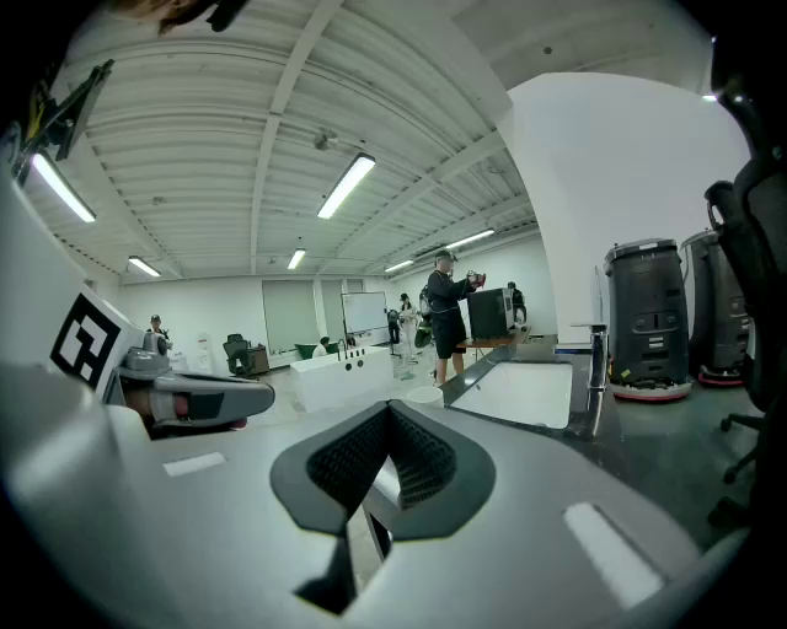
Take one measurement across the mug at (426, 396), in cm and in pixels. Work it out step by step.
True span ≈ 8.0 cm
Edges: (407, 396), (443, 396)
Span in pixels = 443 - 407 = 36 px
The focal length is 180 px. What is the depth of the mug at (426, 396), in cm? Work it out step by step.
Distance = focal length × true span / span in pixels = 180 × 8.0 / 36 = 40.0 cm
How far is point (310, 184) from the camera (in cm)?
208.4
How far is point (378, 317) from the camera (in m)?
4.64
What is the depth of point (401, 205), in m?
2.71
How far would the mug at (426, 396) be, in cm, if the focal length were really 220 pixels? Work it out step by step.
Distance = focal length × true span / span in pixels = 220 × 8.0 / 36 = 48.9 cm
